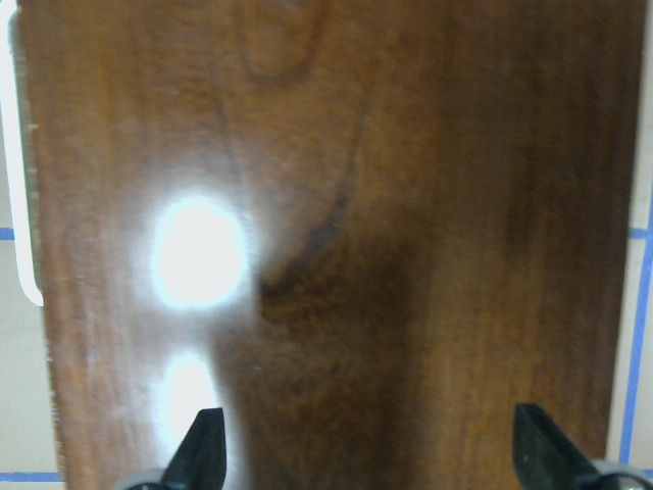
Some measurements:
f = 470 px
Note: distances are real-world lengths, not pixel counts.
Query: How far is the point at (299,74) to the point at (359,98)? No need to be exact.
Result: 27 mm
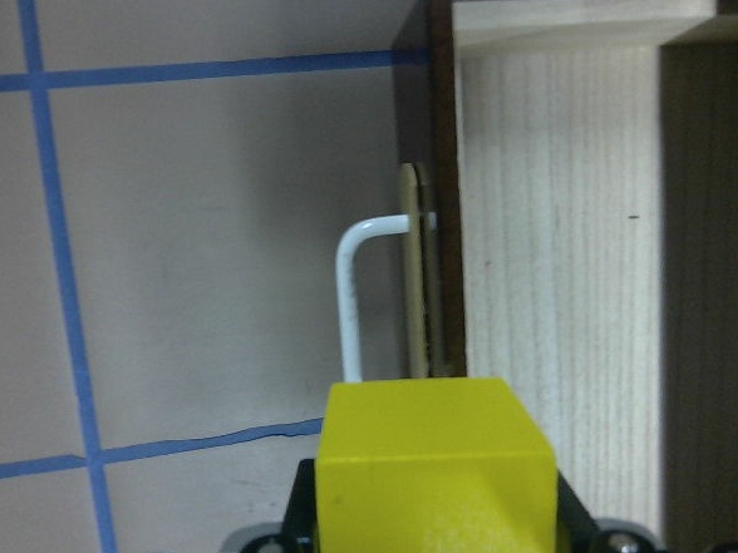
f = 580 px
Query: How far is the point at (205,415) to the point at (109,243)? No need to be exact.
Result: 128 mm
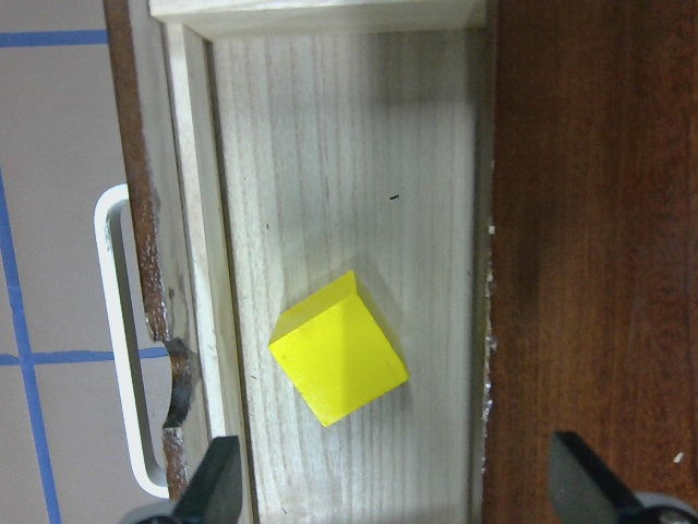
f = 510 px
Query: How far is the point at (527,488) to the point at (615,385)? No need to be exact.
Result: 56 mm
